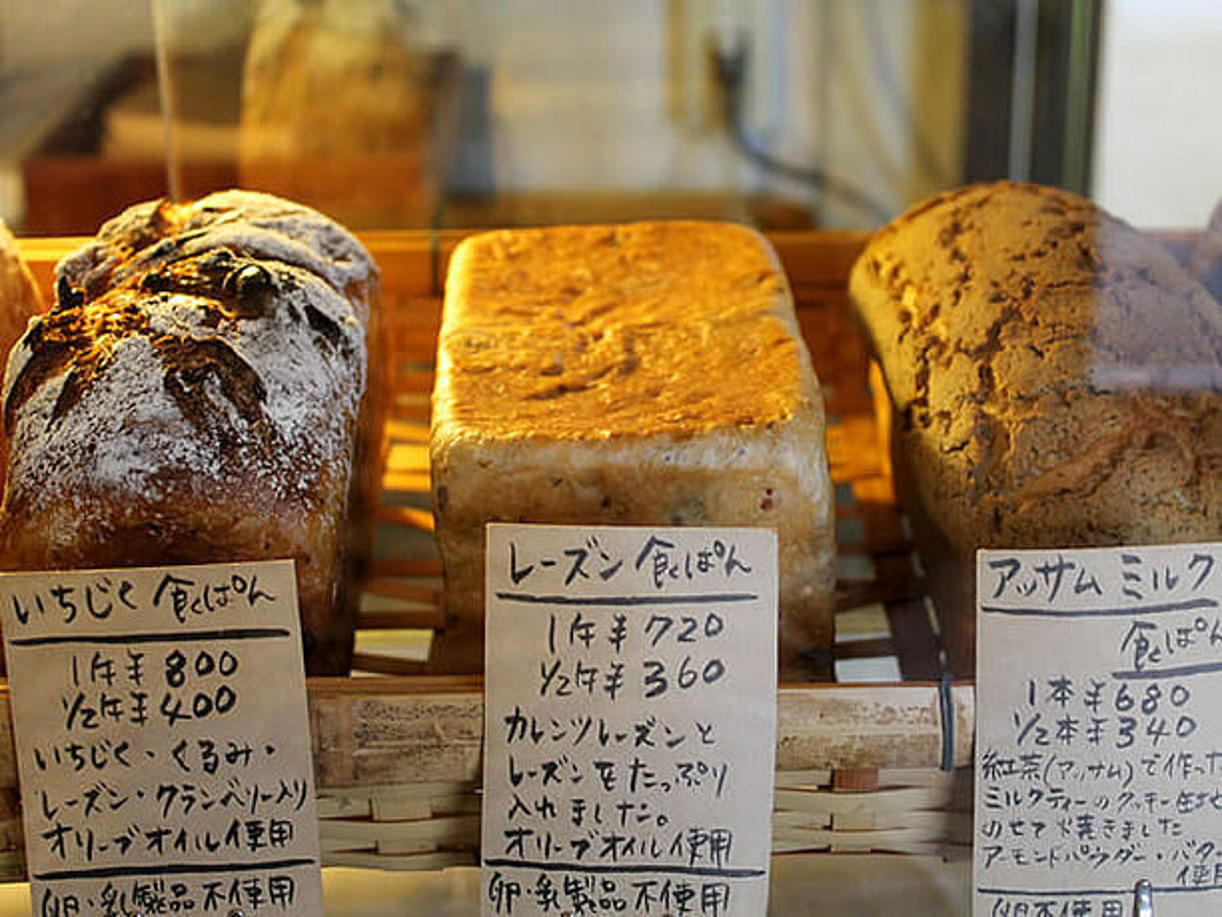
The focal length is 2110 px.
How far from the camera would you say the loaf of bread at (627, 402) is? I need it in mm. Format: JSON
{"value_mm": 588}
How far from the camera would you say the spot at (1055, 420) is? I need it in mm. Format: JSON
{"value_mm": 579}
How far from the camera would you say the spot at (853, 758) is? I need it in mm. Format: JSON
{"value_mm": 544}
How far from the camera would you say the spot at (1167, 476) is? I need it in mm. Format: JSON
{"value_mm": 564}
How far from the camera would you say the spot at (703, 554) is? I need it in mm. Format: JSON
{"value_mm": 530}
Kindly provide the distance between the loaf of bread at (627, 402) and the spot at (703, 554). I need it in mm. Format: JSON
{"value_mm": 72}
